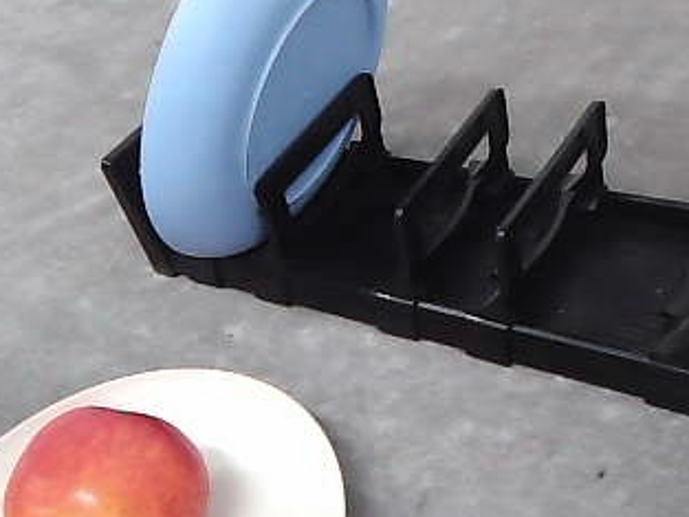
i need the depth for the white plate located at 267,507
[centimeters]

The distance between the lens and the white plate located at 267,507 is 43.4 centimeters.

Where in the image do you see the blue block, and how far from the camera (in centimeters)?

I'd need a view that shows the blue block, and this one doesn't.

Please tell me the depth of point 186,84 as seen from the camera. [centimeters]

The camera depth at point 186,84 is 43.1 centimeters.

